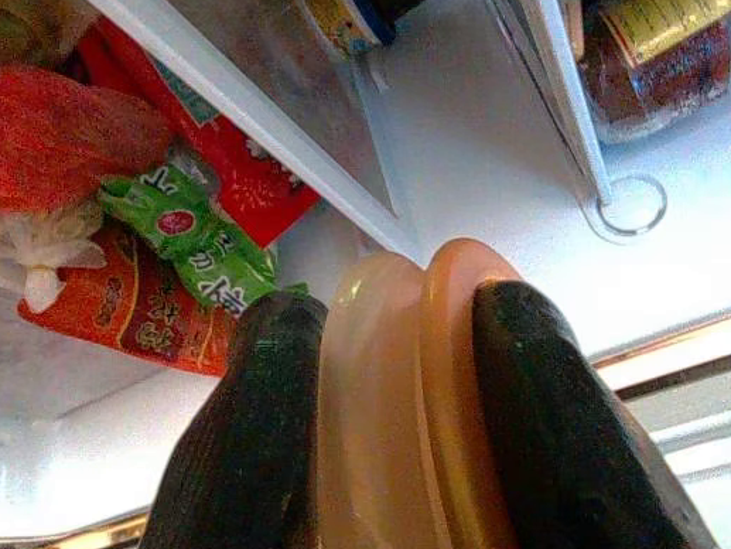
Could you work out the distance between the spot at 269,286 and the spot at 34,85?
A) 30.9 centimetres B) 12.4 centimetres C) 19.6 centimetres D) 7.9 centimetres
=> C)
Which sits further from the lens, the spot at 108,109 or the spot at 724,171?
A) the spot at 108,109 B) the spot at 724,171
=> B)
Which sits in front relative to the camera, the spot at 634,289 or the spot at 340,57?
A) the spot at 634,289 B) the spot at 340,57
=> A)
How far away does the spot at 269,286 sit from the point where this was shot?
A) 74.6 centimetres B) 42.7 centimetres
=> B)
I'd like to know the distance between the spot at 108,109 and the spot at 724,171.
A) 20.4 centimetres B) 41.2 centimetres C) 83.1 centimetres
=> B)
